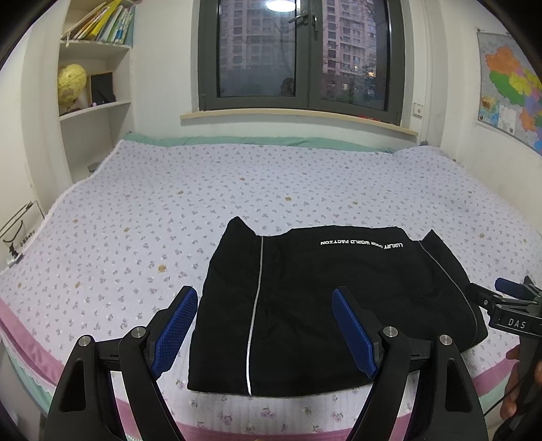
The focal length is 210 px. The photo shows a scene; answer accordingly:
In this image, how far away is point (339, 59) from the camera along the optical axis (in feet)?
2.87

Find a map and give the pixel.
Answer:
(511, 91)

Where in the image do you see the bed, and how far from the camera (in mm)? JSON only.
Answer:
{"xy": [236, 190], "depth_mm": 708}

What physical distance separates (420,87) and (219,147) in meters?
1.27

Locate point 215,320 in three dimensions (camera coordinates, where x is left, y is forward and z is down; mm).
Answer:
(71, 260, 122)

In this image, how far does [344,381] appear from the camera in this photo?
0.640 ft

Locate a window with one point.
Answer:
[301, 54]

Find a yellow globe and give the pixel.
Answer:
(71, 85)

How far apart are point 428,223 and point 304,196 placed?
18.42 inches

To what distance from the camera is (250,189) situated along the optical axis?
0.72 meters

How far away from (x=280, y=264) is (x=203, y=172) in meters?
0.60

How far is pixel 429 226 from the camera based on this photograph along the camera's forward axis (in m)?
0.57

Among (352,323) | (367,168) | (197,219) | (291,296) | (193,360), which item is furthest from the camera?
(367,168)

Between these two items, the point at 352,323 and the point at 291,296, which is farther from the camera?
the point at 291,296

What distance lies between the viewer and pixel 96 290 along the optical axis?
0.34 meters

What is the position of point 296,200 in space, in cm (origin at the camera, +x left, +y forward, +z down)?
(-9.5, 67.1, -10.0)

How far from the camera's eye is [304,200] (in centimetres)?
67.2

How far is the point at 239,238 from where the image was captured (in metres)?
0.39

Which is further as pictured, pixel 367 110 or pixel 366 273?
pixel 367 110

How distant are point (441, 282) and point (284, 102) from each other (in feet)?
3.76

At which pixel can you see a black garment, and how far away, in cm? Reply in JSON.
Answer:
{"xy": [305, 298], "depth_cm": 29.7}

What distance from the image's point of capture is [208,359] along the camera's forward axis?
220 millimetres
